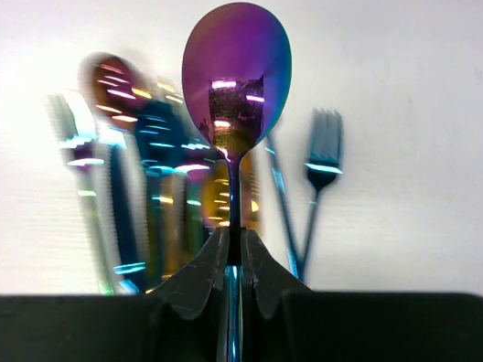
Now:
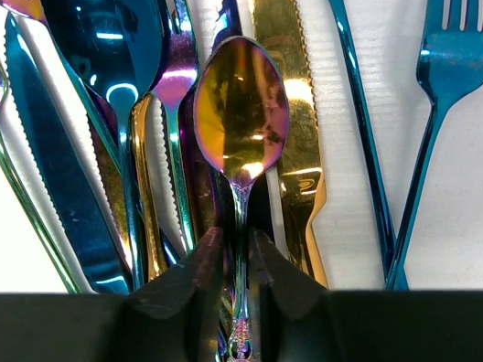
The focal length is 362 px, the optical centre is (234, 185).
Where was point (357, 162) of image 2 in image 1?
[278, 219]
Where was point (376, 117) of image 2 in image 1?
[289, 196]
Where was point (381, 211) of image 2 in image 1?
[291, 248]
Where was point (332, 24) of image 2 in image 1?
[267, 148]
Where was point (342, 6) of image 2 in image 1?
[272, 141]
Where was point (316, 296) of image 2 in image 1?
on the gripper
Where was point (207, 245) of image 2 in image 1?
on the gripper
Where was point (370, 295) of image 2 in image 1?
on the gripper
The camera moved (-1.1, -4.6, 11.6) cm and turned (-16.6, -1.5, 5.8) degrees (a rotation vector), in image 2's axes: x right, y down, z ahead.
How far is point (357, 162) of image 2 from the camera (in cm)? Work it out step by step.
Match in image 1: (278, 219)
Lens distortion: small
With the camera's turn undone = (278, 219) rotated by (16.6, 1.5, -5.8) degrees = (286, 108)
Disparity in x = 286 − 357 = -71 px
Pixels from centre = 286 − 234 = 52 px
Depth = (focal length × move right − pixels from centre × move ahead) ÷ disparity = (362 × (-1.1) − 52 × 11.6) ÷ (-71) = (-398.2 − 603.2) ÷ (-71) = -1001.4 ÷ (-71) = 14.1 cm
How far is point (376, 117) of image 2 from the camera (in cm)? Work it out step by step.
Match in image 1: (289, 196)
Lens distortion: small
With the camera's turn undone = (289, 196) rotated by (16.6, 1.5, -5.8) degrees = (296, 82)
Disparity in x = 296 − 376 = -80 px
Pixels from centre = 296 − 234 = 62 px
Depth = (focal length × move right − pixels from centre × move ahead) ÷ disparity = (362 × (-1.1) − 62 × 11.6) ÷ (-80) = (-398.2 − 719.2) ÷ (-80) = -1117.4 ÷ (-80) = 14.0 cm
